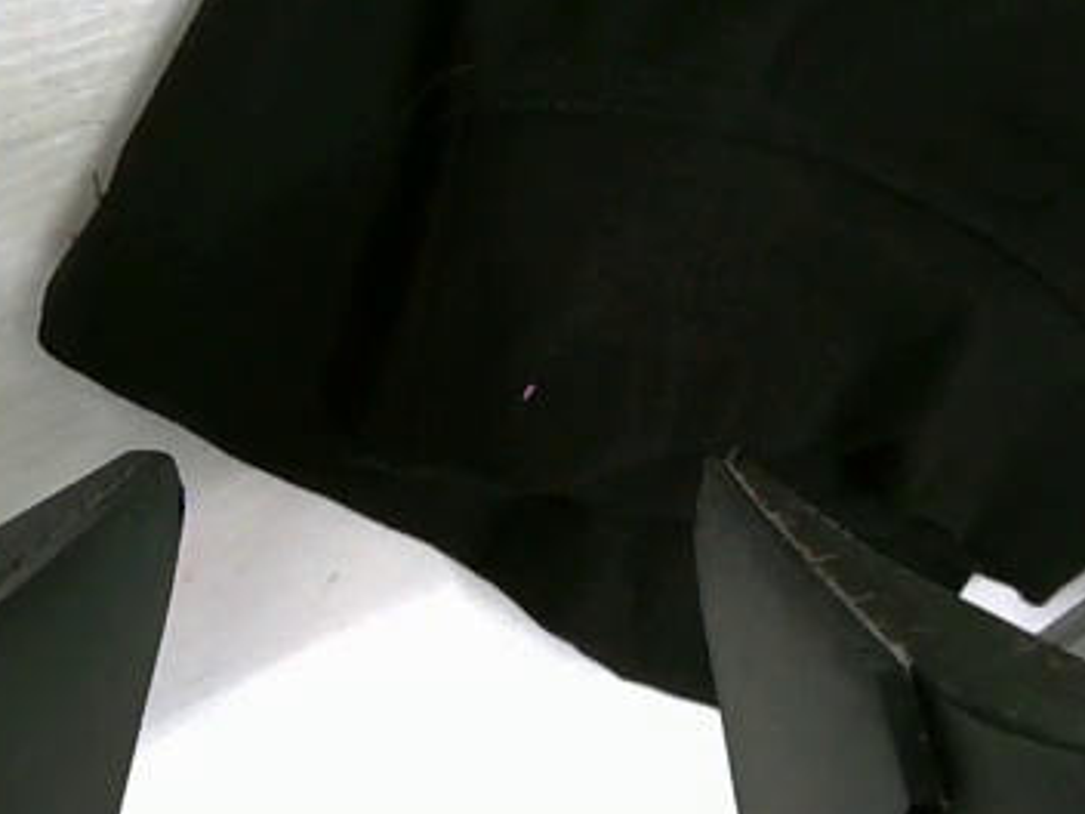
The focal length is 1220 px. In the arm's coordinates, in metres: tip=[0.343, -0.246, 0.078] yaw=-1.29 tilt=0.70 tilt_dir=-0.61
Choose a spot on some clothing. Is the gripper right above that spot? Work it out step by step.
Clothing: pixel (701, 60)
Where the gripper would land: (257, 323)
Error right in the picture ≈ 0.079 m
Error up in the picture ≈ 0.033 m
Picture right, in the arm's axes = (cos(yaw), sin(yaw)) = (cos(-1.29), sin(-1.29)) = (0.277, -0.961)
Picture up, in the arm's axes = (-sin(yaw), cos(yaw)) = (0.961, 0.277)
Move = error right · picture right + error up · picture up = 0.079 · (0.277, -0.961) + 0.033 · (0.961, 0.277) = (0.054, -0.067) m
Target = tip + move = (0.343, -0.246) + (0.054, -0.067) = (0.397, -0.313) m
Length of the move = √(0.054² + (-0.067)²) = 0.086 m
Lined up (within 0.02 m)? 0.086 ≥ 0.02, so no
